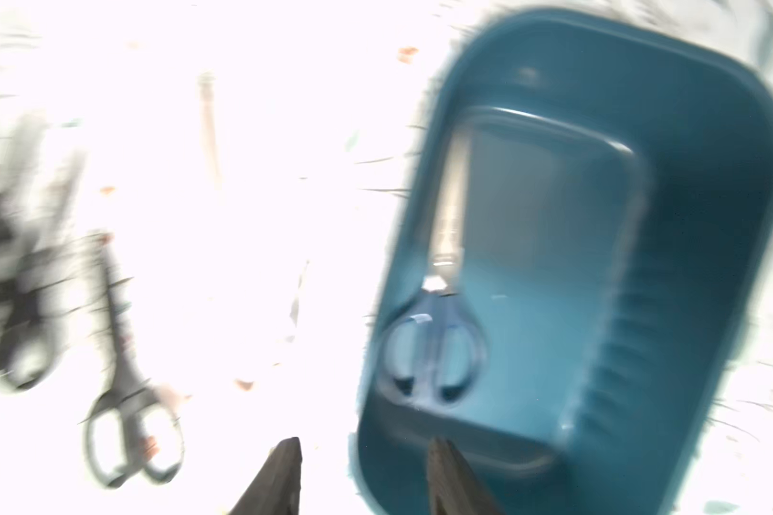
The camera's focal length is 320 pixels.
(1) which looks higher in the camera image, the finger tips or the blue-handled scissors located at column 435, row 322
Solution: the blue-handled scissors located at column 435, row 322
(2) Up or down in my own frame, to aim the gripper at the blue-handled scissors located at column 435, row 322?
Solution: down
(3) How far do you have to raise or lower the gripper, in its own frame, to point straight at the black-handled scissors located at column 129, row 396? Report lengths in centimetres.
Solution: down by 9.3
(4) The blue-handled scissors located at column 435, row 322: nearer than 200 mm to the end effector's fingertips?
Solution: yes
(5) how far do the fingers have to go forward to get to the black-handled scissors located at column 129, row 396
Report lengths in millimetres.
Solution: 109
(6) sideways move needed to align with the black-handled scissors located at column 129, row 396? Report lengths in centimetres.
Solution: left by 17.6
